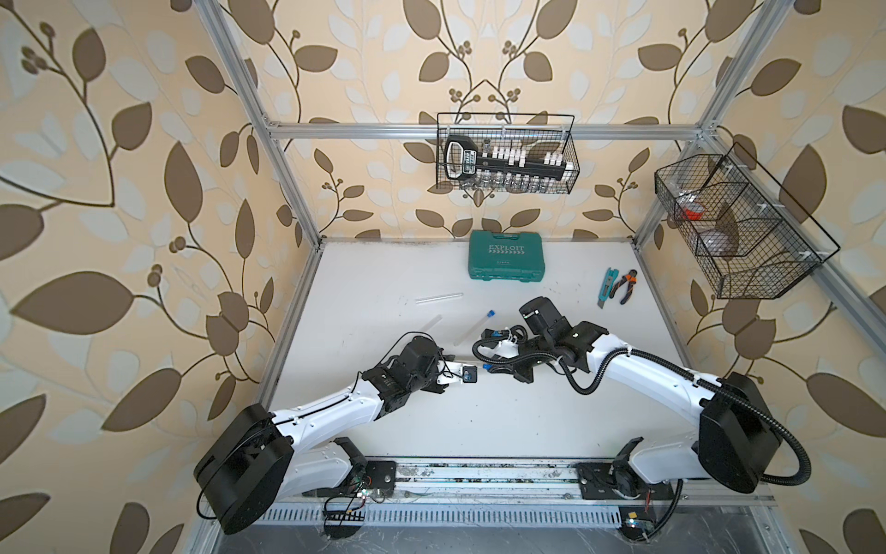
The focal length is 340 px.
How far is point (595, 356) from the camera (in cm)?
56.7
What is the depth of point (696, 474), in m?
0.515
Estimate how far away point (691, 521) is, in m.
0.706
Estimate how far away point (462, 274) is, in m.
1.123
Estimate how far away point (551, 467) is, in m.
0.781
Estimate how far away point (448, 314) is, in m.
1.032
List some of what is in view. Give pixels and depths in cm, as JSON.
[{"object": "green plastic tool case", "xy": [525, 261], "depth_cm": 111.0}, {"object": "teal utility knife", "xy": [610, 277], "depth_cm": 111.2}]
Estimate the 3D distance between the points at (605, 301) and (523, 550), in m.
0.688
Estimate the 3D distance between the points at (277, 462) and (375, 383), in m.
0.221
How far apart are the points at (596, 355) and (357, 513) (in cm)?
62.2
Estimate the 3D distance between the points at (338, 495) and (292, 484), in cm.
27.5
